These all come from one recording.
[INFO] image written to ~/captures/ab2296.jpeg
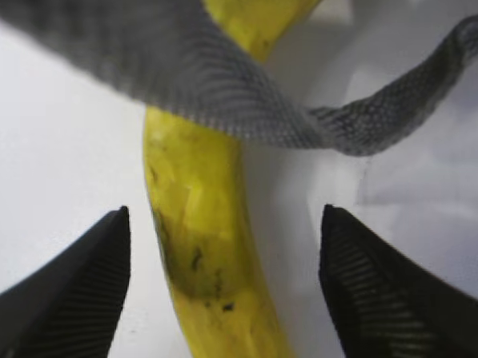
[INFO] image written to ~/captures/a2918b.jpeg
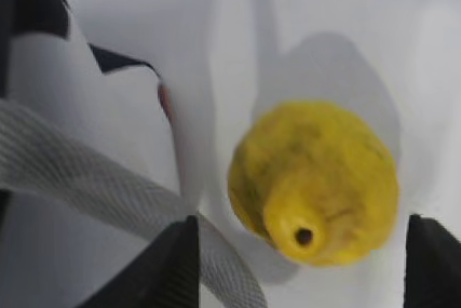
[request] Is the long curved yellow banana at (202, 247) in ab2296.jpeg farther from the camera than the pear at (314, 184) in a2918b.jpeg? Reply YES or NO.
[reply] NO
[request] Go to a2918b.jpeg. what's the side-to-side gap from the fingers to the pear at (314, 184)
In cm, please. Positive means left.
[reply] -0.7
